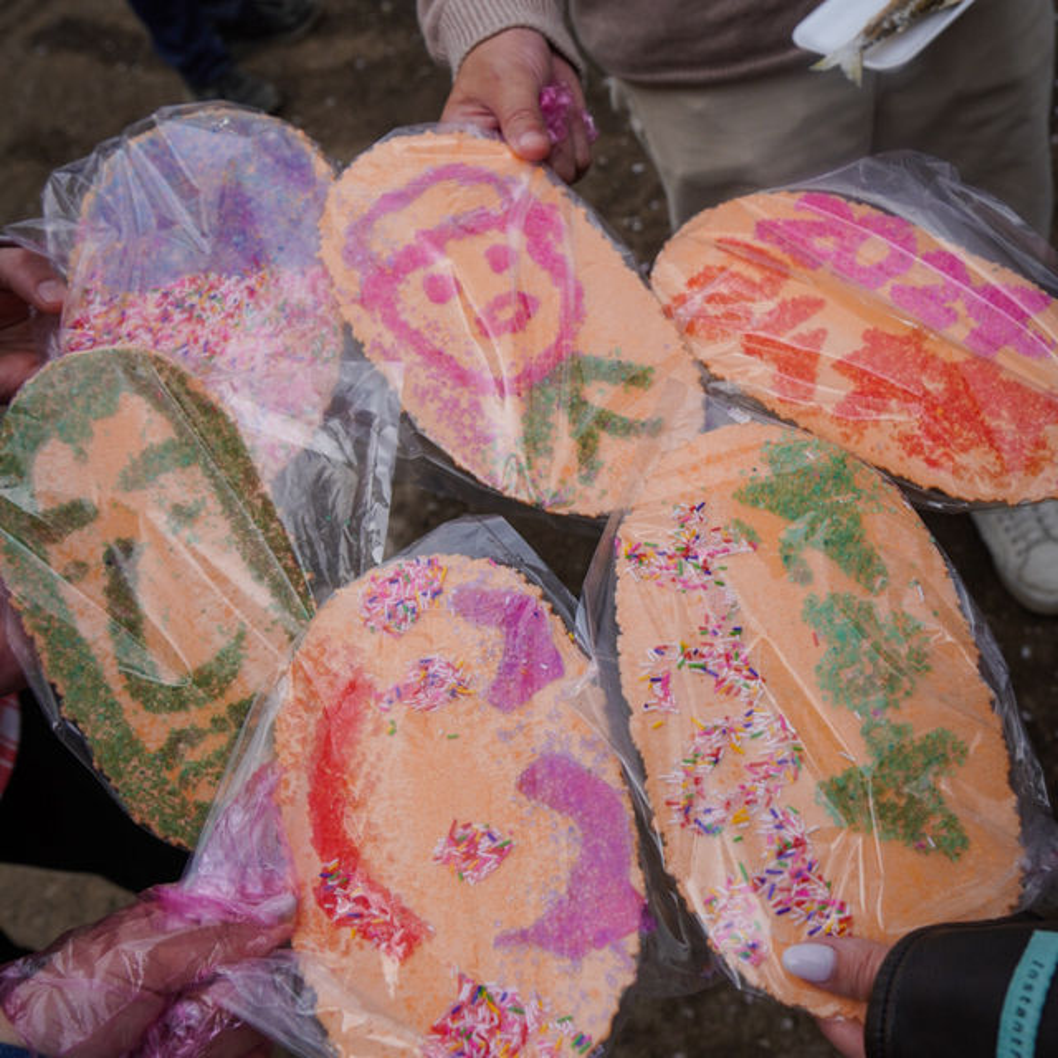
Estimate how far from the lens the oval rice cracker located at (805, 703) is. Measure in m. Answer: 0.460 m
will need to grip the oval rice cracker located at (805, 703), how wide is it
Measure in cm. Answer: 12.7 cm
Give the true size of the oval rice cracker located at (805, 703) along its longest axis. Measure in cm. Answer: 22.0 cm
